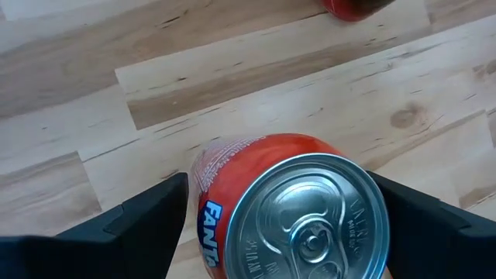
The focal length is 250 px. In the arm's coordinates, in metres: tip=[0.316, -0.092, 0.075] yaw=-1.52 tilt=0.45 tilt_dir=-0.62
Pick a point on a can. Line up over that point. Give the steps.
Can: at (293, 224)
Where the gripper would land: (272, 185)
Offset right in the image ≈ -0.004 m
Offset up in the image ≈ -0.007 m
Image right, in the arm's axes = (cos(yaw), sin(yaw)) = (cos(-1.52), sin(-1.52)) = (0.051, -0.999)
Image up, in the arm's axes = (-sin(yaw), cos(yaw)) = (0.999, 0.051)
Move = offset right · image right + offset up · image up = -0.004 · (0.051, -0.999) + (-0.007) · (0.999, 0.051) = (-0.007, 0.004) m
New position = tip + move = (0.316, -0.092) + (-0.007, 0.004) = (0.309, -0.088) m
Length of the move = √((-0.007)² + 0.004²) = 0.008 m
Already lined up (within 0.02 m)? 0.008 < 0.02, so yes
